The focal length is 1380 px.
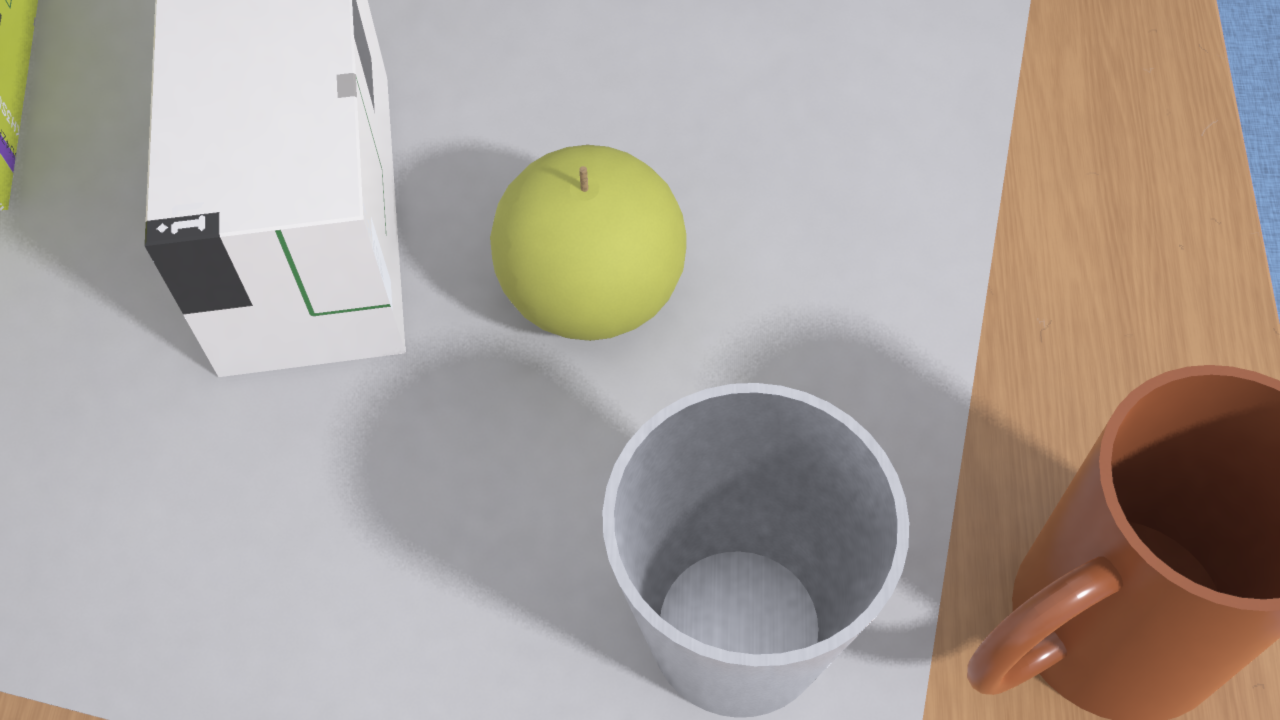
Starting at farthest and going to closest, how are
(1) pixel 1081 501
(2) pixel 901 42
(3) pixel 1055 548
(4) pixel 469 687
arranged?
(2) pixel 901 42
(4) pixel 469 687
(3) pixel 1055 548
(1) pixel 1081 501

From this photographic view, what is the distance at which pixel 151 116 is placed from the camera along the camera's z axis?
0.439 m

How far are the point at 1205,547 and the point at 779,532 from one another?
135 mm

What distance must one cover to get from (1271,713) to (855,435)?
169mm

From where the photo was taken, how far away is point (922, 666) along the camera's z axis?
431 mm

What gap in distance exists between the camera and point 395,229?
20.02 inches

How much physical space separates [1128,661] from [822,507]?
9.4 cm

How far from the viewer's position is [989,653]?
1.193 feet

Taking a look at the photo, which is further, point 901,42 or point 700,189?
point 901,42

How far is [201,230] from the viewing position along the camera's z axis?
1.366ft

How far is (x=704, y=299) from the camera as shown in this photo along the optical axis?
49.9 centimetres

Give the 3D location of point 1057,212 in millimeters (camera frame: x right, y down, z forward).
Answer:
(156, -55, 517)

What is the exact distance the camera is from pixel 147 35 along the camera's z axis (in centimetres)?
56.6

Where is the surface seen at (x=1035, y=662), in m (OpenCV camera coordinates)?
(0.115, 0.088, 0.403)

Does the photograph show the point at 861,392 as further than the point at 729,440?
Yes

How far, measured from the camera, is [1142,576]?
34.6 cm

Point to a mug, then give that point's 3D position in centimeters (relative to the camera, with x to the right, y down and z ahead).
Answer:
[1190, 518], at (17.2, 5.0, 43.2)

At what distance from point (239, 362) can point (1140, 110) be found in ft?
1.165
